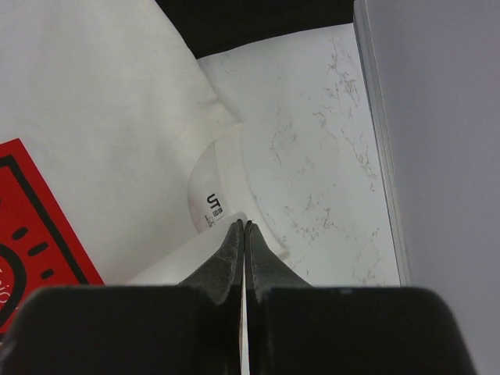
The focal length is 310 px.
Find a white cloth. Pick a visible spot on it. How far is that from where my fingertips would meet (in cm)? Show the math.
Where the fingertips would meet: pixel (244, 230), depth ≈ 14.9 cm
White cloth: pixel (110, 103), depth ≈ 26.0 cm
Ahead = object depth - fingertip depth = 26.0 - 14.9 = 11.1 cm
Right of the fingertips ≈ -11.6 cm
Down from the fingertips ≈ -9.3 cm
Straight-line distance = √(ahead² + right² + down²) = √(11.1² + (-11.6)² + (-9.3)²) = 18.6 cm
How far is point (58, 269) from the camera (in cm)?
25.6
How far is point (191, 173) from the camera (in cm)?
29.2
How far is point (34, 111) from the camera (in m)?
0.240
